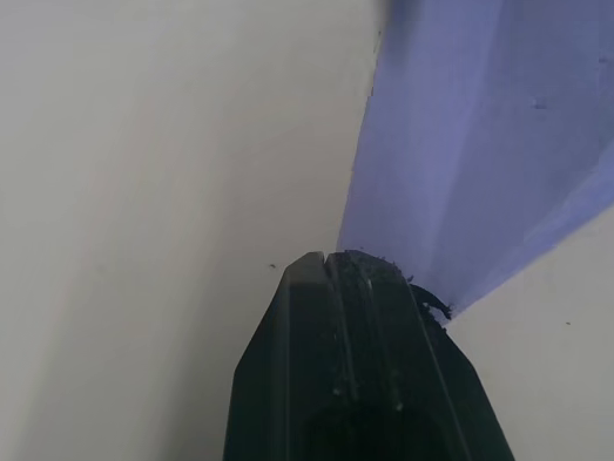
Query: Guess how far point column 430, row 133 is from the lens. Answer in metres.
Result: 0.110 m
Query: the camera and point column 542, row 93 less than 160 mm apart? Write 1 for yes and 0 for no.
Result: 1
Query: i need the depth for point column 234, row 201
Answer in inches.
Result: 4.6 in
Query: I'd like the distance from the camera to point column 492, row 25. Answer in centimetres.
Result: 12.4 cm
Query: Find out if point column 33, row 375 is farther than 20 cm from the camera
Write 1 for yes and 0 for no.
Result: 0
